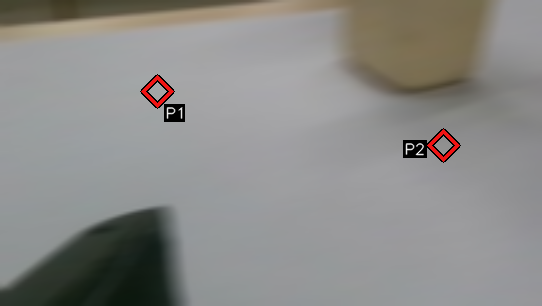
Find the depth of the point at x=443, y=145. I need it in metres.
around 0.312 m
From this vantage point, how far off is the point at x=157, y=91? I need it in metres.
around 0.360 m
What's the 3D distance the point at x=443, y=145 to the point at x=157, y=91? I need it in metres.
around 0.175 m
